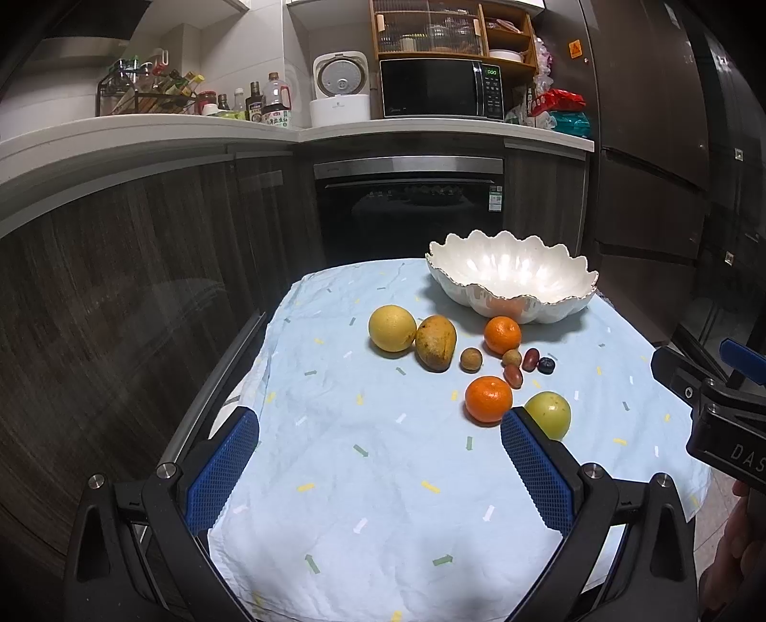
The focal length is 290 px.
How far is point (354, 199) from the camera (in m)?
0.845
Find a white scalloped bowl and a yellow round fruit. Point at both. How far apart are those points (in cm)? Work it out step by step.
White scalloped bowl: at (527, 279), depth ≈ 49.1 cm
Yellow round fruit: at (392, 327), depth ≈ 32.6 cm
Offset in the image plane ≈ 27.4 cm
Depth offset = 49.1 - 32.6 = 16.5 cm
Distance = √(offset in the image plane² + depth offset²) = √(27.4² + 16.5²) = 32.0 cm
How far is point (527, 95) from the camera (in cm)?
82.7
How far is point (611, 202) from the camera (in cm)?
68.7
